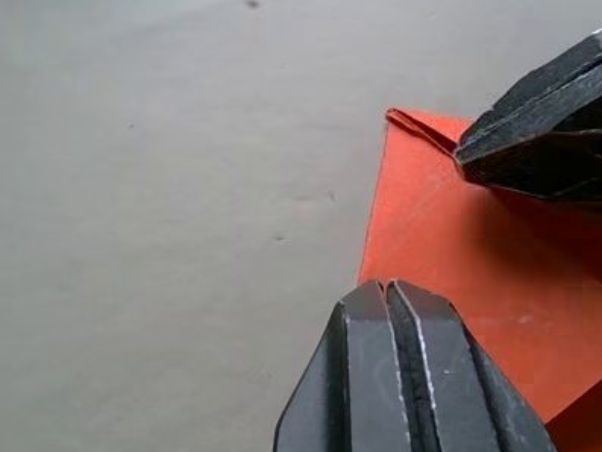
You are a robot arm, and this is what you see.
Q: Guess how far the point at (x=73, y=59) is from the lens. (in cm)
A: 15.0 cm.
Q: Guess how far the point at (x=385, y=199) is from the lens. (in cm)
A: 12.5 cm.
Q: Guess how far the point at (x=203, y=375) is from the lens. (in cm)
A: 10.1 cm.
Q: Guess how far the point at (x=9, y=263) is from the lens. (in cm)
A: 11.3 cm.
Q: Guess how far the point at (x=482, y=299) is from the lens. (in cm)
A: 10.7 cm.
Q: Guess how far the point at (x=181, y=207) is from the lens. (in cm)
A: 12.3 cm.
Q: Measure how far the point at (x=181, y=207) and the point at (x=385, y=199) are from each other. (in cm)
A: 4.2 cm.
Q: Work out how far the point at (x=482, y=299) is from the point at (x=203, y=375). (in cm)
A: 5.1 cm.
